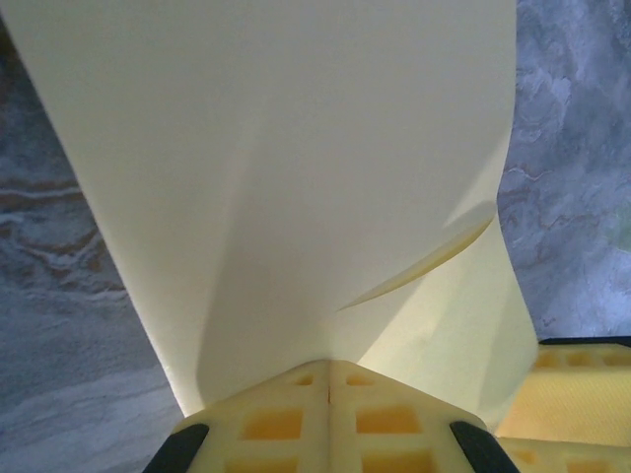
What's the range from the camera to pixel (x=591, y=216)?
166 millimeters
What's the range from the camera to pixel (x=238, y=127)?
61 millimeters
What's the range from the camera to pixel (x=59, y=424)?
59 millimeters
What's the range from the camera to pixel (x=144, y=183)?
56 millimeters
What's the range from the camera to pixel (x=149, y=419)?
69 millimeters
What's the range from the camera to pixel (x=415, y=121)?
84 millimeters
